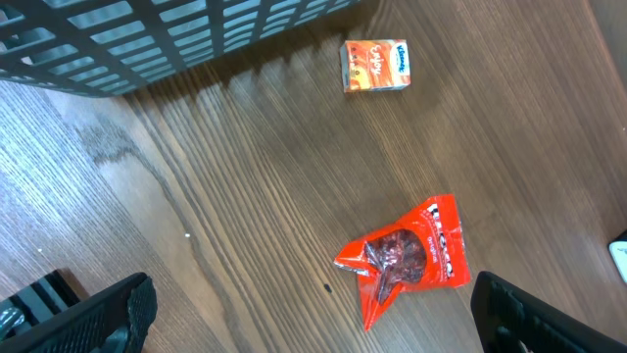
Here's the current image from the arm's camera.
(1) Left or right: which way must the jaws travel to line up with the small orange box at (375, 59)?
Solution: right
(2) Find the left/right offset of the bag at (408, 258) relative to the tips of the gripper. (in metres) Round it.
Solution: 0.10 to the right
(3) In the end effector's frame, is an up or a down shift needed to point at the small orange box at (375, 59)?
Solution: up
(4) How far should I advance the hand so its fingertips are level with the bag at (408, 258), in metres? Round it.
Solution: 0.20
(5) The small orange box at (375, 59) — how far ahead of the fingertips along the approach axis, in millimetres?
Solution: 297
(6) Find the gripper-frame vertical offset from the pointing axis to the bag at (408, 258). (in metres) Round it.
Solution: 0.15 down
